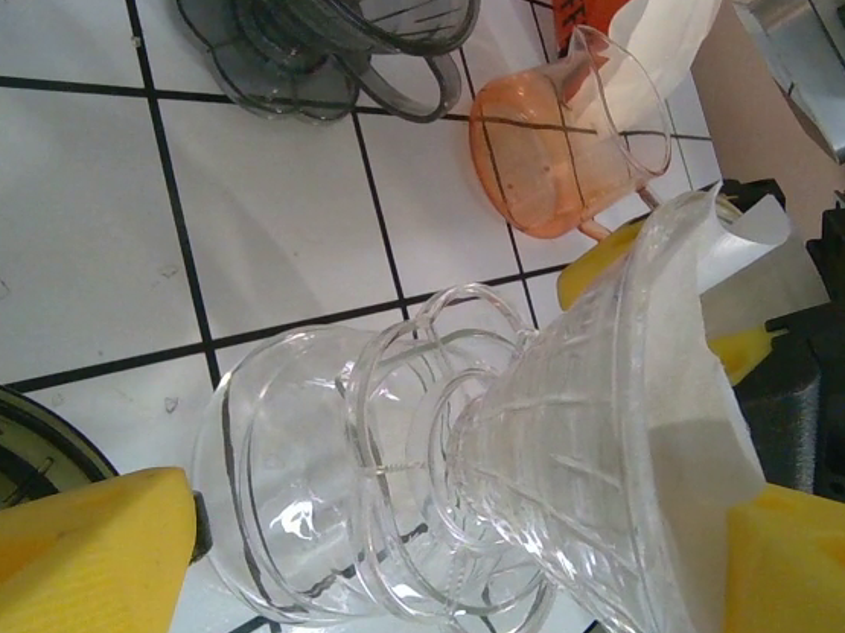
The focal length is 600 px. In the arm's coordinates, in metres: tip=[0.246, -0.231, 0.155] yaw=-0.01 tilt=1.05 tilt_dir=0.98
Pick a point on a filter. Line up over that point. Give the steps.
Filter: at (695, 367)
Where the gripper would land: (123, 496)
Gap right in the picture: about 0.017 m
Gap up in the picture: about 0.017 m
Picture right, in the arm's axes = (cos(yaw), sin(yaw)) = (cos(-0.01), sin(-0.01)) = (1.000, -0.010)
Picture up, in the arm's axes = (-sin(yaw), cos(yaw)) = (0.010, 1.000)
Move = gap right * picture right + gap up * picture up = 0.017 * (1.000, -0.010) + 0.017 * (0.010, 1.000) = (0.017, 0.017) m
Goal = tip + move = (0.246, -0.231) + (0.017, 0.017) = (0.263, -0.214) m
Distance to move = sqrt(0.017^2 + 0.017^2) = 0.024 m
Lined up to begin with (within 0.02 m)? 0.024 >= 0.02, so no
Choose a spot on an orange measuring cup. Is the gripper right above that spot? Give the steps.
Orange measuring cup: at (550, 152)
Where the gripper would land: (123, 496)
Gap right in the picture: about 0.231 m
Gap up in the picture: about 0.216 m
Picture right, in the arm's axes = (cos(yaw), sin(yaw)) = (cos(-0.01), sin(-0.01)) = (1.000, -0.010)
Picture up, in the arm's axes = (-sin(yaw), cos(yaw)) = (0.010, 1.000)
Move = gap right * picture right + gap up * picture up = 0.231 * (1.000, -0.010) + 0.216 * (0.010, 1.000) = (0.233, 0.214) m
Goal = tip + move = (0.246, -0.231) + (0.233, 0.214) = (0.479, -0.017) m
Distance to move = sqrt(0.233^2 + 0.214^2) = 0.316 m
Lined up (within 0.02 m)? 0.316 >= 0.02, so no
